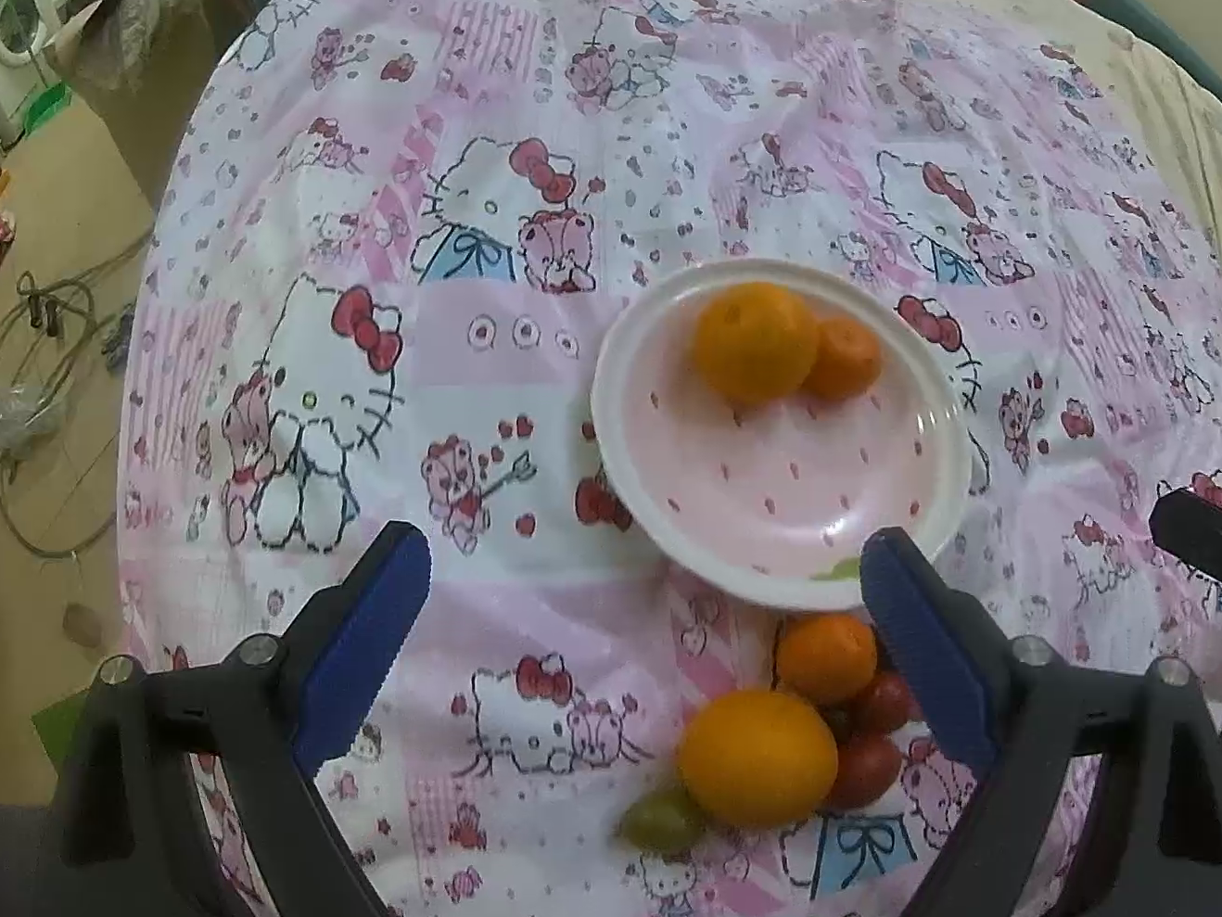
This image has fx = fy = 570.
Operator: which one is shorter in length in real life, the smaller tangerine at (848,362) or the large orange at (756,342)?
a: the large orange b: the smaller tangerine
Robot: b
Operator: Keeping the green fruit at (663,823) where it is, which way must the smaller tangerine be moved to reach it, right or left?
a: right b: left
Robot: b
Operator: Could you work out how the pink plate at (766,501) must move to reach the smaller tangerine at (848,362), in terms of the camera's left/right, up/down and forward/back?
a: 4.8 centimetres to the left, then 6.7 centimetres down, then 1.7 centimetres forward b: 4.8 centimetres to the right, then 6.7 centimetres up, then 1.7 centimetres forward c: 4.8 centimetres to the right, then 6.7 centimetres down, then 1.7 centimetres forward d: 4.8 centimetres to the left, then 6.7 centimetres up, then 1.7 centimetres forward
Robot: b
Operator: does moving the smaller tangerine to the green fruit at (663,823) mean bringing it closer to the camera or farther from the camera?
a: closer b: farther
Robot: a
Operator: Is the green fruit at (663,823) farther from or closer to the camera than the large orange at (756,342)? State which.
a: closer b: farther
Robot: a
Operator: Looking at the picture, is the green fruit at (663,823) down or up from the smaller tangerine? Just say which.
a: up b: down
Robot: b
